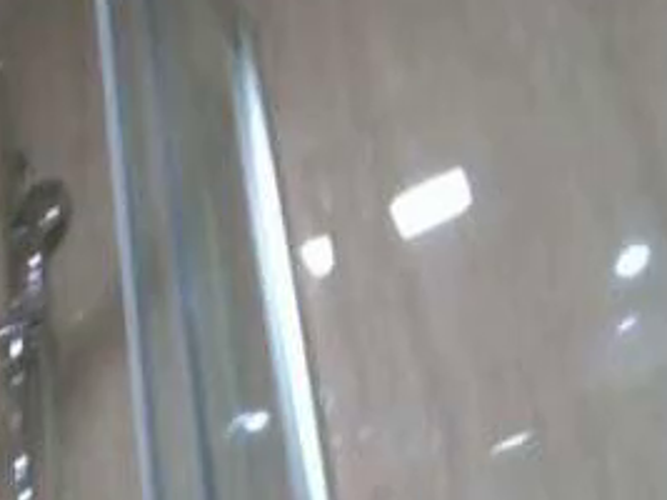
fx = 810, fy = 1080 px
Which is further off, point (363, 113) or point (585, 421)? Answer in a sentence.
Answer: From the camera's viewpoint, the farther of point (363, 113) and point (585, 421) is point (363, 113).
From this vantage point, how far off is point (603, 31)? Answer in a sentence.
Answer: The camera sees point (603, 31) at a depth of 1.25 m.
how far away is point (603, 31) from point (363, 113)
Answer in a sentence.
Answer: The real-world distance between point (363, 113) and point (603, 31) is approximately 0.35 m.
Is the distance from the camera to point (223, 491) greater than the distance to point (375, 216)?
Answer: No
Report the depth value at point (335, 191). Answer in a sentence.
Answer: In this image, the depth of point (335, 191) is roughly 1.29 m.
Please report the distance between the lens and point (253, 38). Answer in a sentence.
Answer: Seen from the camera, point (253, 38) lies at a depth of 1.38 m.
